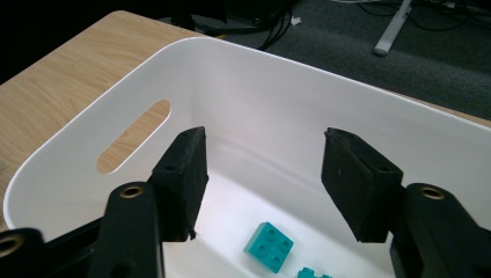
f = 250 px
the teal toy brick at (268, 247) observed depth = 22.5 centimetres
the teal toy brick at (268, 247) real width = 3.3 centimetres
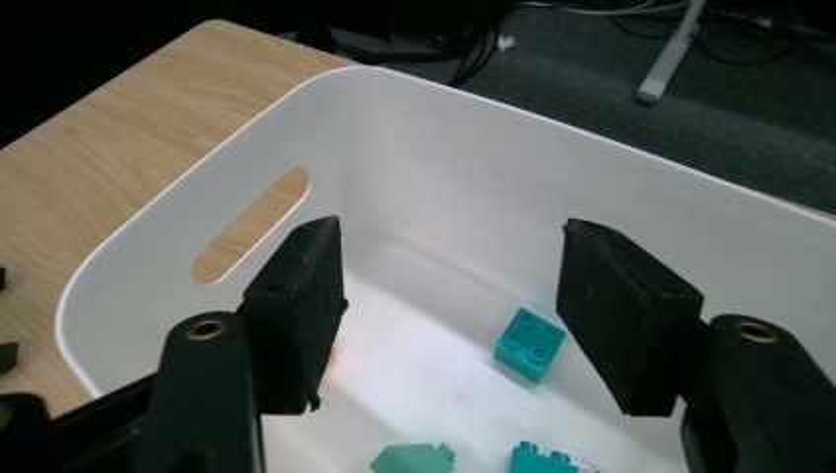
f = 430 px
the teal block at (529, 341) observed depth = 25.5 centimetres
the teal block at (529, 341) real width = 3.0 centimetres
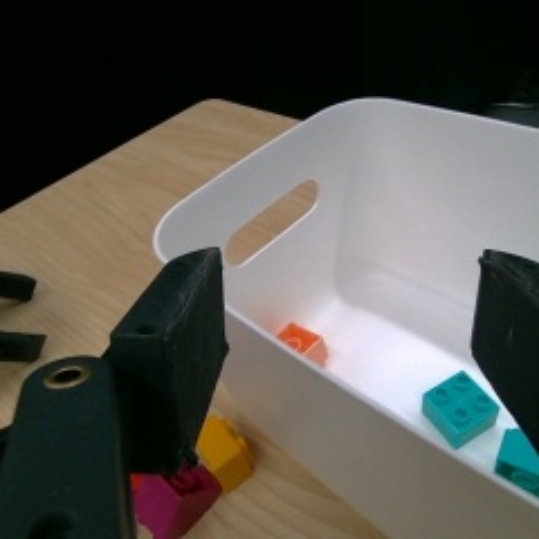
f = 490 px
the smaller teal brick at (459, 407) observed depth = 27.8 centimetres
the smaller teal brick at (459, 407) real width = 3.4 centimetres
